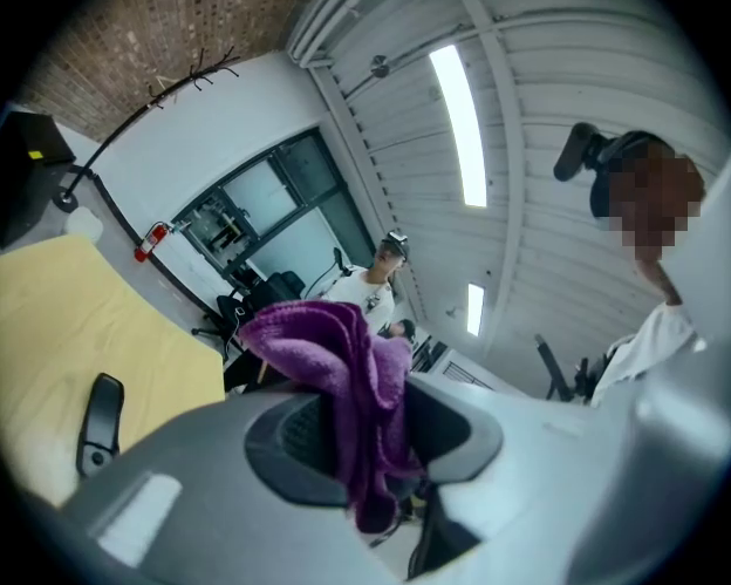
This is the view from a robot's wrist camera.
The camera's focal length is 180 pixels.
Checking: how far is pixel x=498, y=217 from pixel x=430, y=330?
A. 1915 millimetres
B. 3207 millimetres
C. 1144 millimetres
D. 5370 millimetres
B

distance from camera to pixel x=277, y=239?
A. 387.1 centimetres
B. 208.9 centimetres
B

